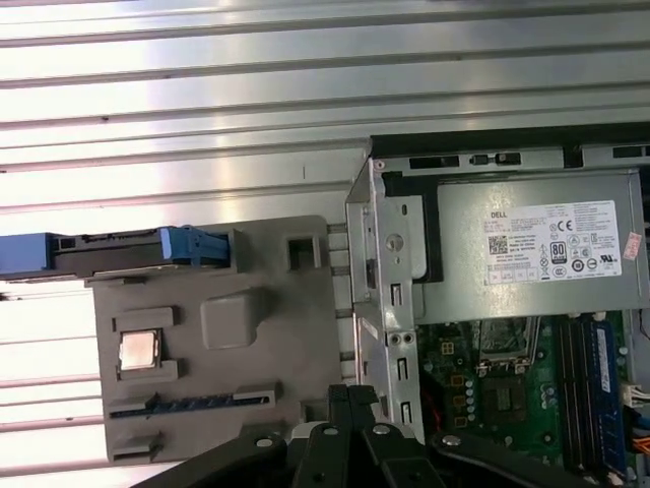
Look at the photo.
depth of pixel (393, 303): 207 mm.
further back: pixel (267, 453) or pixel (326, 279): Pixel (326, 279).
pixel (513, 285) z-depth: 222 mm.
